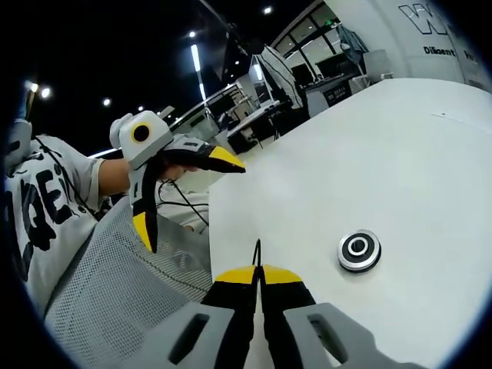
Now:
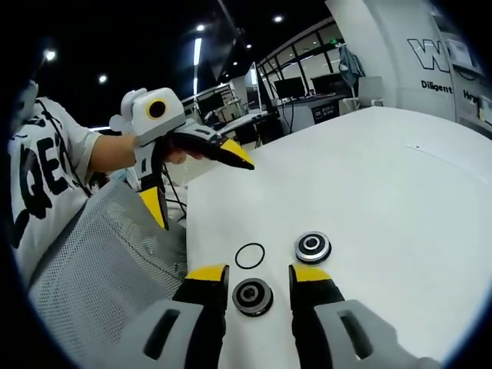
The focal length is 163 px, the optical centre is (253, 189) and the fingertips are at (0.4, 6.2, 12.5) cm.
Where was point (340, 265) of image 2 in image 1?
[392, 270]
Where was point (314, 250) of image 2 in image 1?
[362, 256]
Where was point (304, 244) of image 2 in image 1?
[348, 249]
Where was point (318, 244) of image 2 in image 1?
[366, 246]
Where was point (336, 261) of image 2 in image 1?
[387, 266]
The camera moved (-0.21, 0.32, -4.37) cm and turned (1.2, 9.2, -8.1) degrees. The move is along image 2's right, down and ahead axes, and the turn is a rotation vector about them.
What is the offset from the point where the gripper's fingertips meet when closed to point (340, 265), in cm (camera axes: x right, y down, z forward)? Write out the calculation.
In image 1: (392, 270)
Lens distortion: too large to triangulate
Estimated depth: about 15.0 cm
Right of the camera: about 9.6 cm
Down from the camera: about 8.5 cm
From the fingertips = (right, down, depth) - fingertips = (9.6, 8.5, 15.0) - (0.4, 6.2, 12.5) = (9.2, 2.3, 2.5) cm
Between the fingers? no
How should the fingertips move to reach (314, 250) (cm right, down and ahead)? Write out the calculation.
In image 1: (362, 256)
Lens distortion: too large to triangulate
Estimated depth: about 16.3 cm
Right of the camera: about 6.7 cm
Down from the camera: about 6.8 cm
From the fingertips = (right, down, depth) - fingertips = (6.7, 6.8, 16.3) - (0.4, 6.2, 12.5) = (6.3, 0.6, 3.8) cm
Between the fingers? no
